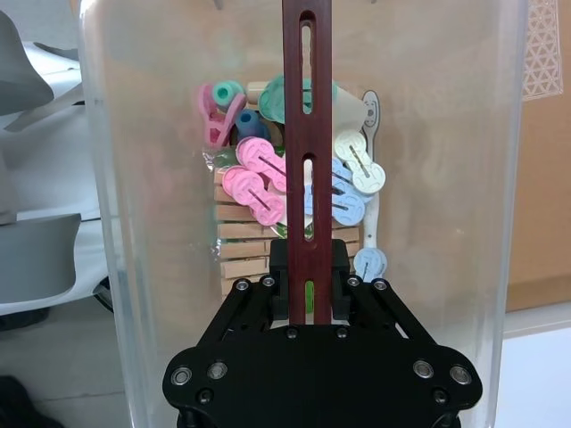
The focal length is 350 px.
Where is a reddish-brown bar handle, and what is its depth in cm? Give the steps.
Location: (308, 131)
Endpoints: (287, 162), (331, 161)
Span in the image = √((331 - 287)² + (162 - 161)²) = 44 px
True span ≈ 1.9 cm
Depth = focal length · true span / span in the image = 350 · 1.9 / 44 = 15.1 cm
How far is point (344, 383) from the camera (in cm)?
10.6
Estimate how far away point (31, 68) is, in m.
0.351
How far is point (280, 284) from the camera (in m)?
0.156
